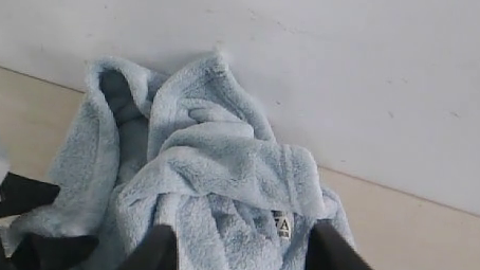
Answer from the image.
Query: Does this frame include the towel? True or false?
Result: True.
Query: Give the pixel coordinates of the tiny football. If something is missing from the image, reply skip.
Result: skip
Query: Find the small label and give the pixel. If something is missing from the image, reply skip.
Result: [280, 225]
